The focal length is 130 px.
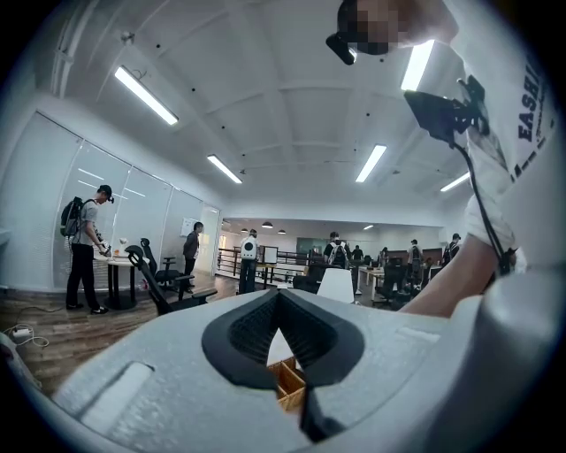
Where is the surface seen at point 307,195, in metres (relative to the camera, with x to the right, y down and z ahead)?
(0.861, -0.952, 4.148)

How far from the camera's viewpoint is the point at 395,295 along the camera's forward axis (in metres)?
2.05

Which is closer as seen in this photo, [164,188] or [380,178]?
[164,188]

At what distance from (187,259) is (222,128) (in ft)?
10.59

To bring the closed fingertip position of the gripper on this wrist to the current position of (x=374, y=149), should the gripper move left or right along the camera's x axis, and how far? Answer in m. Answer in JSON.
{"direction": "right", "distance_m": 1.520}

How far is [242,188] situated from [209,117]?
8.830 feet

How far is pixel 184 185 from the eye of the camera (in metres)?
3.00

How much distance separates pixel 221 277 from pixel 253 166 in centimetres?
388.9

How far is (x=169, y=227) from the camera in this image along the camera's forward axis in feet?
8.76

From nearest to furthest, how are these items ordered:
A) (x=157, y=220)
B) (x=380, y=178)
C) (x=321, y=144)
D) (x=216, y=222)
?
(x=157, y=220), (x=321, y=144), (x=380, y=178), (x=216, y=222)

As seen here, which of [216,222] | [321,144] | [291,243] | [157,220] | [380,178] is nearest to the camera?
[157,220]

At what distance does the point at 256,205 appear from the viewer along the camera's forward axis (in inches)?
175.58

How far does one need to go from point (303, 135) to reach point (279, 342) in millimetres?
3569

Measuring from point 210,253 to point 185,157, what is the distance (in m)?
3.10

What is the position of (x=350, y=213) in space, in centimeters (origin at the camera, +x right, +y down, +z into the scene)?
(211.7, -34.0, 374.4)

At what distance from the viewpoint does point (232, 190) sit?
15.884 feet

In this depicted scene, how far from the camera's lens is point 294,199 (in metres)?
4.21

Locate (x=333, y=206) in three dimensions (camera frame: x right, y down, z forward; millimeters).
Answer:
(1634, -561, 3894)

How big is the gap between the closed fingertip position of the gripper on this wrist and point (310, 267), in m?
1.13

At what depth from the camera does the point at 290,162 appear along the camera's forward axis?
340.3cm

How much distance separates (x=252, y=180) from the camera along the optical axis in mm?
4738

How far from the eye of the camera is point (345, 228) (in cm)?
495.4

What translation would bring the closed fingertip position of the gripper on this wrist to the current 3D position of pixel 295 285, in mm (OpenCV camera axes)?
(127, 470, 983)

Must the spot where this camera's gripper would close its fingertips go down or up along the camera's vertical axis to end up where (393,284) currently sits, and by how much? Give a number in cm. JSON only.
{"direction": "down", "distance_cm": 116.7}

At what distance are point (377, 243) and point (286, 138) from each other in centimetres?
486.4

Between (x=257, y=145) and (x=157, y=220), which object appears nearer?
(x=157, y=220)
